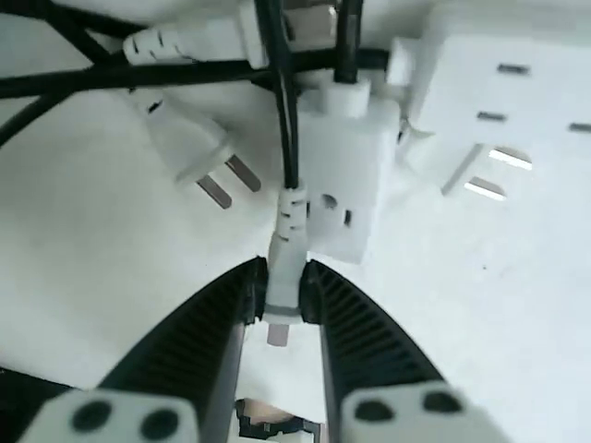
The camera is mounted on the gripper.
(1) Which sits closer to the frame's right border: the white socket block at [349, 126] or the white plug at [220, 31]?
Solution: the white socket block
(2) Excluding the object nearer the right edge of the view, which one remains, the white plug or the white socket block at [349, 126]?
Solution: the white plug
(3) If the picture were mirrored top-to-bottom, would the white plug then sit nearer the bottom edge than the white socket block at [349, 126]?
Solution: yes
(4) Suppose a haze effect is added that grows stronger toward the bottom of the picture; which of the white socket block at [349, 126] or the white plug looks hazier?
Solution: the white socket block
